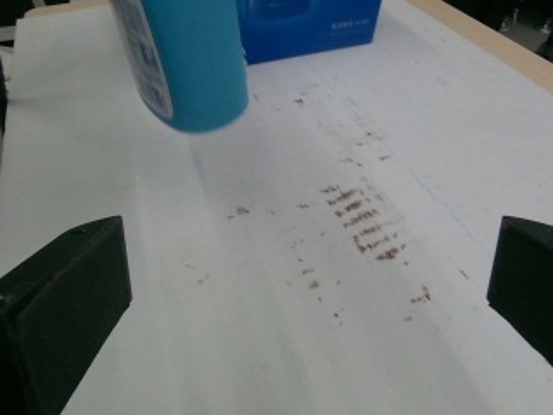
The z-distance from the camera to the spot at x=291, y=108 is 351 millimeters.
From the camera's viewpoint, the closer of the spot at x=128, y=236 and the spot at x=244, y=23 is the spot at x=128, y=236.
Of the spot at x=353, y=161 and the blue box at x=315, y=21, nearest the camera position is the spot at x=353, y=161.
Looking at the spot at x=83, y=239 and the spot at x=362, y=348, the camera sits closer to the spot at x=83, y=239.
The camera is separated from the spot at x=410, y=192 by 282 millimeters.
